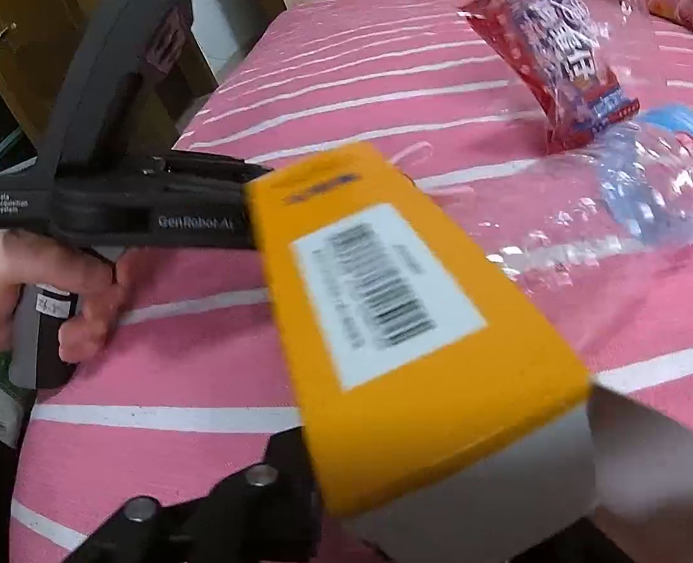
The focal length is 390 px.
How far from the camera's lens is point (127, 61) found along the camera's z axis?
0.347 ft

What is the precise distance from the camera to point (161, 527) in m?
0.061

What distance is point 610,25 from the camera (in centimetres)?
37.3

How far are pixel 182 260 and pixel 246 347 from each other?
9.1 centimetres

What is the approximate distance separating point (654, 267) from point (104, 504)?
0.262m

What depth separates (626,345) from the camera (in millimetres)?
118

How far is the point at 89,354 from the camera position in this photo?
174mm

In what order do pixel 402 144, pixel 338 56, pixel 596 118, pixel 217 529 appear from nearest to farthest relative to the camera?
pixel 217 529, pixel 596 118, pixel 402 144, pixel 338 56

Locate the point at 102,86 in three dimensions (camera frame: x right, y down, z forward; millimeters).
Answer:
(-86, -71, 107)

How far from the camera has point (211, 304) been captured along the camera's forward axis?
19.0 cm

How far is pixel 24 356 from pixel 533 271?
0.842 ft

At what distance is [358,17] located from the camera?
618mm

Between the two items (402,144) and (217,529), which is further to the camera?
(402,144)

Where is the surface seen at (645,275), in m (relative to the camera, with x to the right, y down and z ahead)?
(0.130, -0.005, 0.134)

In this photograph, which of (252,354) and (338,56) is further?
(338,56)

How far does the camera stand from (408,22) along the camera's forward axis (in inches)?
19.61

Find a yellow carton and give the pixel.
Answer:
(406, 311)

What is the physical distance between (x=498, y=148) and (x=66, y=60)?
4.903ft
